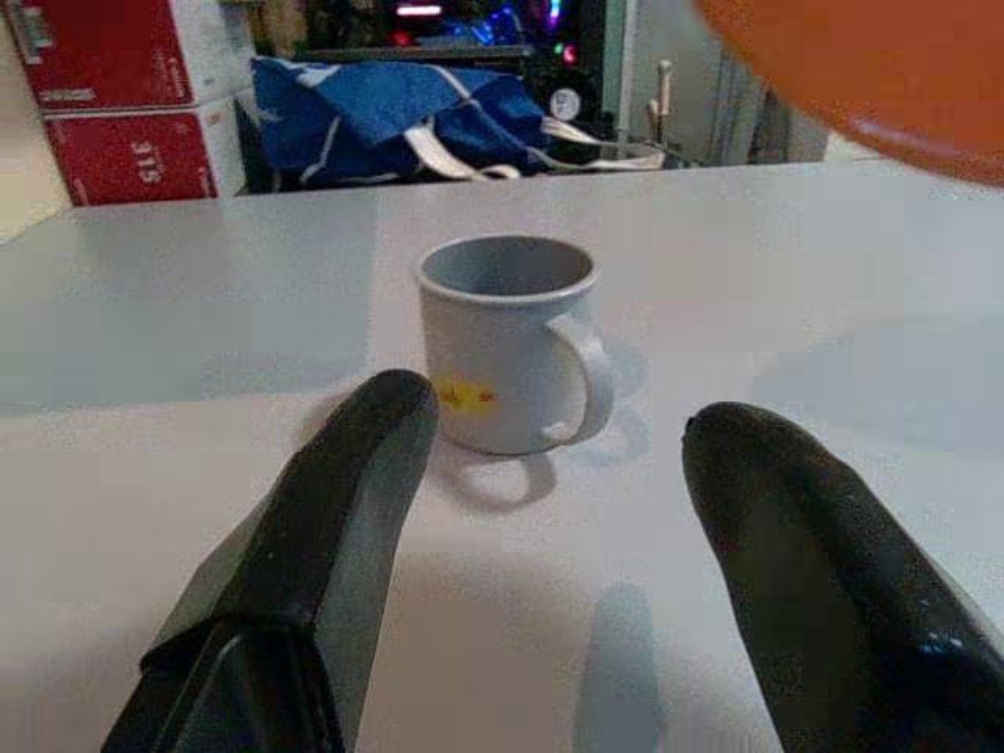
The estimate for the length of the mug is 0.107 m.
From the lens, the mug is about 0.254 m away.
